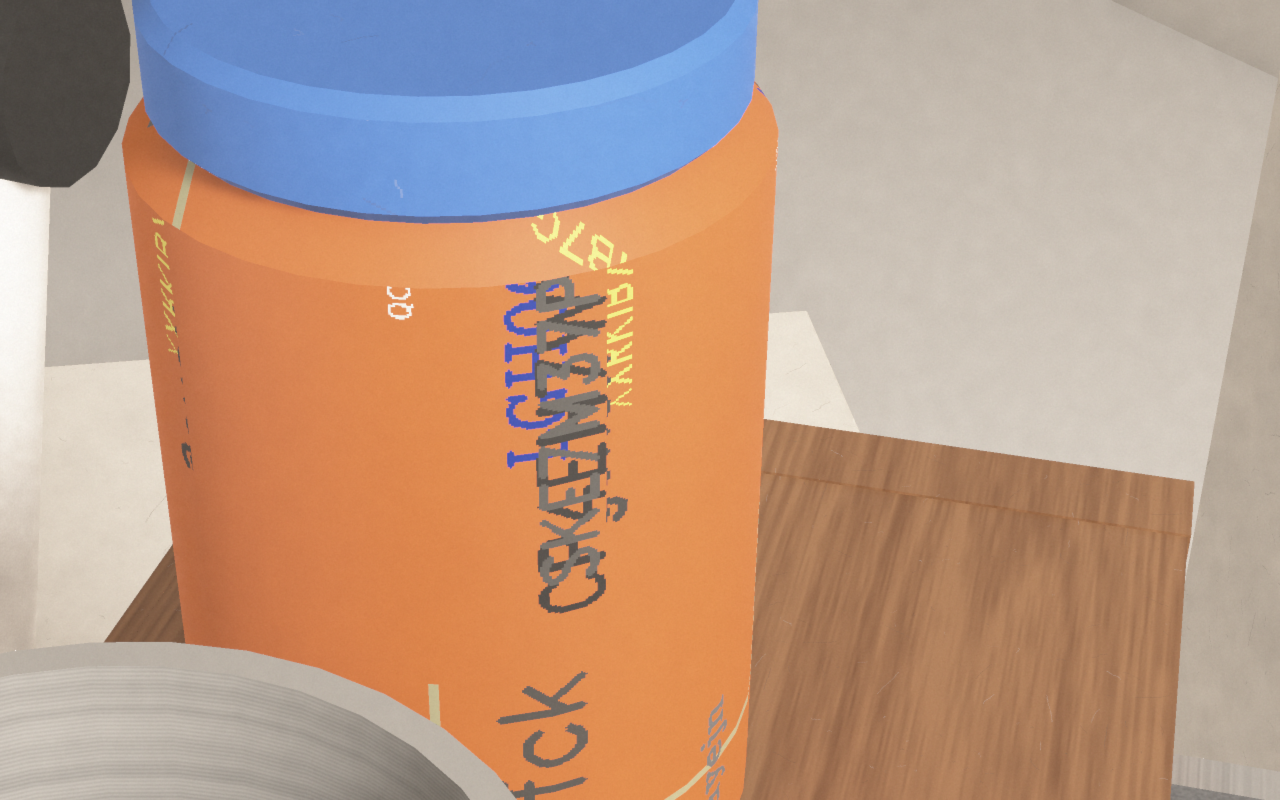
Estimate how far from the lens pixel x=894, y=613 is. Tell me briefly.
In this image, the depth of pixel x=894, y=613 is roughly 36.4 centimetres.
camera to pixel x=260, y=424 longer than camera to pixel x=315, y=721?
yes
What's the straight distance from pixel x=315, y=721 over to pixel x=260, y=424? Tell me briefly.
In the real scene, pixel x=315, y=721 and pixel x=260, y=424 are separated by 8.3 centimetres, point to point.
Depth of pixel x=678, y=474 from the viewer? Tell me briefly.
Pixel x=678, y=474 is at a depth of 26.5 centimetres.
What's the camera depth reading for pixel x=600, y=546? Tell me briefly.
From the lens, pixel x=600, y=546 is about 26.2 centimetres away.
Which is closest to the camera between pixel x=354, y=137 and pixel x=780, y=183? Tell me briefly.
Pixel x=354, y=137 and pixel x=780, y=183 differ in depth, and the closer of them is pixel x=354, y=137.
